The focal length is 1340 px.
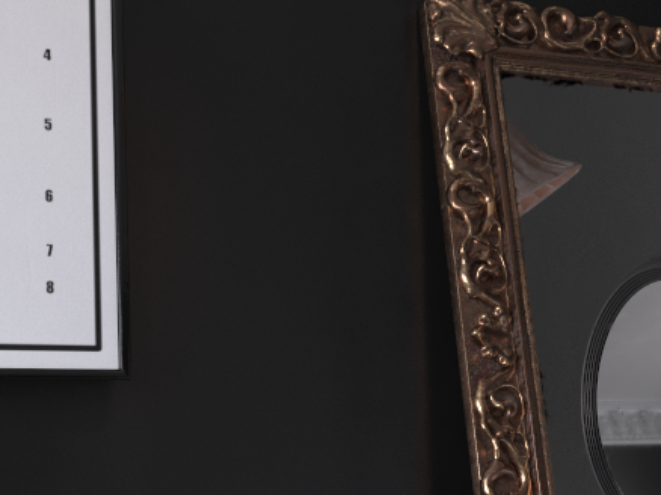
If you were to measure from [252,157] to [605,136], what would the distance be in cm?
65

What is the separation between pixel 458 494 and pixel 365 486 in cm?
16

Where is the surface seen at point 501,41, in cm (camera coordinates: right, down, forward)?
(30, -35, 233)

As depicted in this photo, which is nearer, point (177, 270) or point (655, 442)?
point (177, 270)

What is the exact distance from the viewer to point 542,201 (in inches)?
89.0

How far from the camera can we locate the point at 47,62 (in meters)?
1.99

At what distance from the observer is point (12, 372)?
1848 mm

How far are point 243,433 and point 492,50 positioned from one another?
0.79m

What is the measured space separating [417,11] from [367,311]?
21.4 inches

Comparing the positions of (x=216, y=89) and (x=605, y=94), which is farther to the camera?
(x=605, y=94)

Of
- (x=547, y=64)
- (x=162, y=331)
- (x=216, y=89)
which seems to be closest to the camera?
(x=162, y=331)

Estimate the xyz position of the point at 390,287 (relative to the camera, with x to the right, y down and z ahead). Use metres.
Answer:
(0.10, 0.07, 2.17)

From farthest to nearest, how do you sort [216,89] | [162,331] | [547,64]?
[547,64] > [216,89] > [162,331]

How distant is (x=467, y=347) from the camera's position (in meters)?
2.11

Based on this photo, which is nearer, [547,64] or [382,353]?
[382,353]

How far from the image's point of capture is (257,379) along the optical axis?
6.72 feet

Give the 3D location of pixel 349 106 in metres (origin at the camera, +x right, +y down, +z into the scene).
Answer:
(0.03, -0.23, 2.22)

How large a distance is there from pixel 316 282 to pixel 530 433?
41 centimetres

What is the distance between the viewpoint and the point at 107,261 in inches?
76.7

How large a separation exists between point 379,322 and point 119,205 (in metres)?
0.47

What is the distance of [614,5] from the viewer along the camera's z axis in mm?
2495

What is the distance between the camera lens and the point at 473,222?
7.18ft

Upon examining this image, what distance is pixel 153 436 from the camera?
6.44 ft
